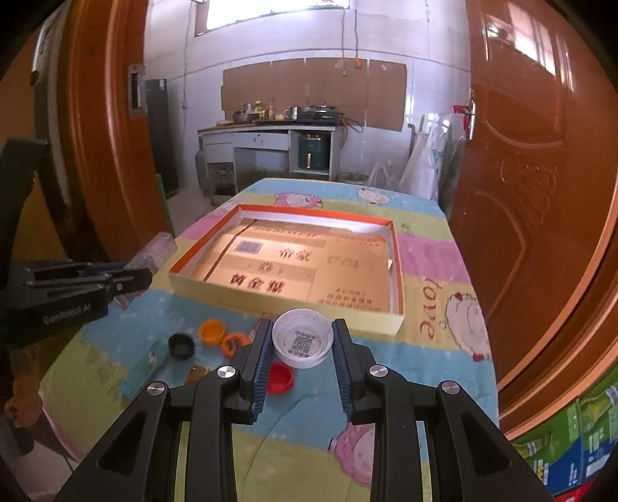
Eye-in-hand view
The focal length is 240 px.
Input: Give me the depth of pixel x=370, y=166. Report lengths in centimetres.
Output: 196.9cm
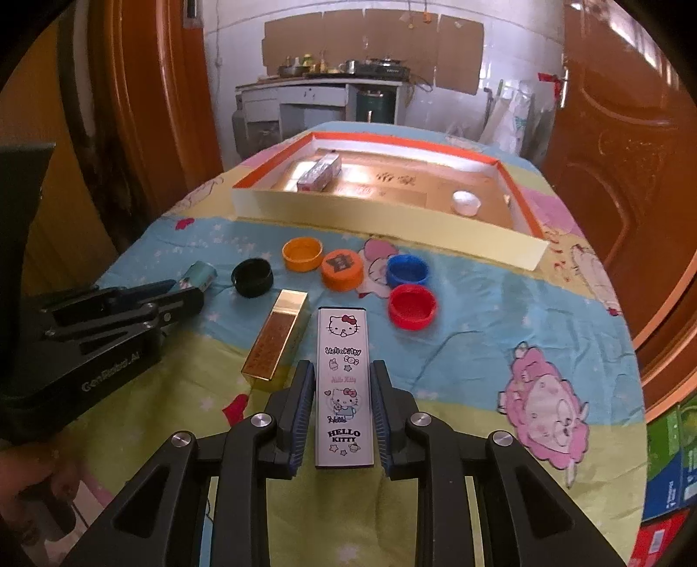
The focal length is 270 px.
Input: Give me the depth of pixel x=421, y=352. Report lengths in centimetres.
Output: 15.1cm
